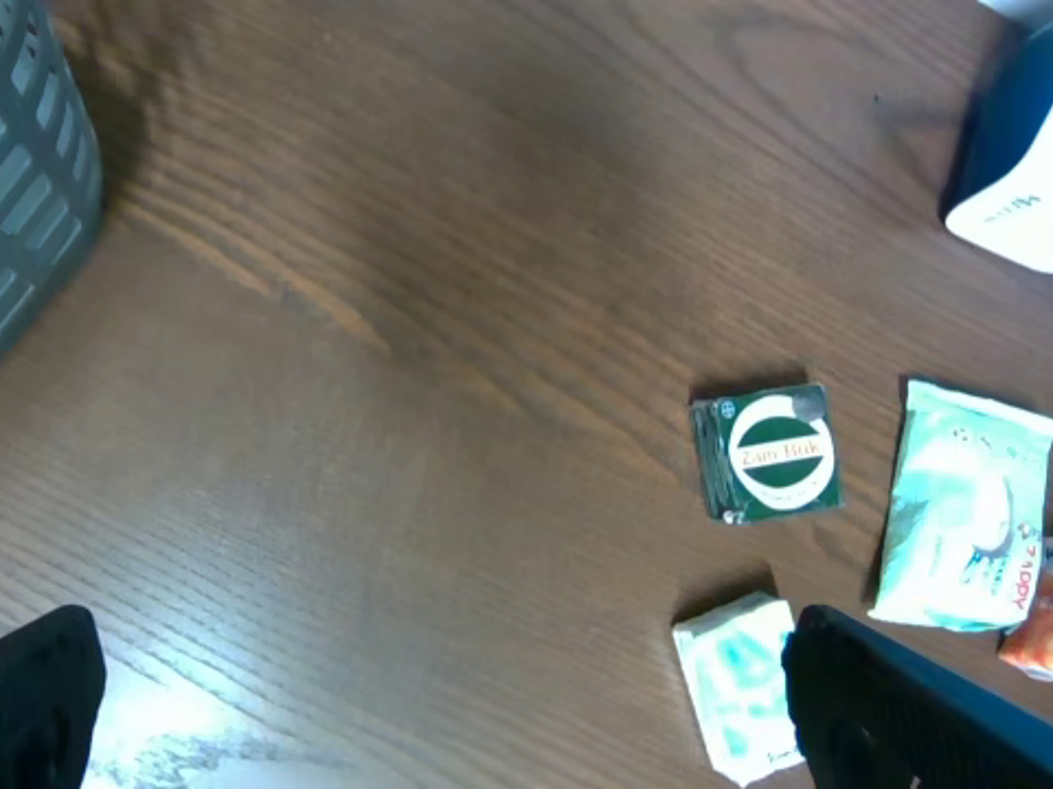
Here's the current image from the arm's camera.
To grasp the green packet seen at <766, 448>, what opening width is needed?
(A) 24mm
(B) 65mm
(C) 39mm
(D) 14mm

(B)

